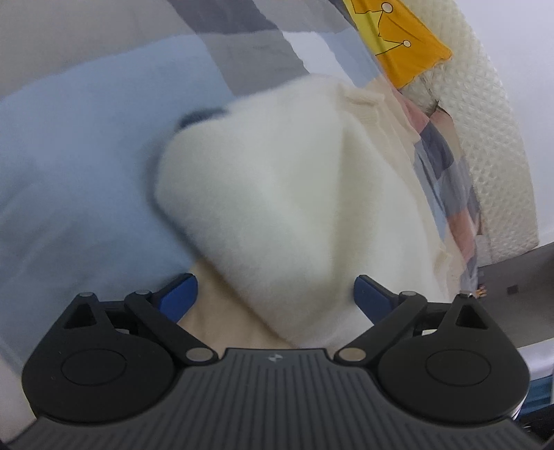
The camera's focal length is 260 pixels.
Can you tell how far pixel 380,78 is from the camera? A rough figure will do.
0.65 m
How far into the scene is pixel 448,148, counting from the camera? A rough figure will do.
0.76 m
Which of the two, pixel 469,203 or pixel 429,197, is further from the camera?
pixel 469,203
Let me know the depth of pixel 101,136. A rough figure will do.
0.13 m
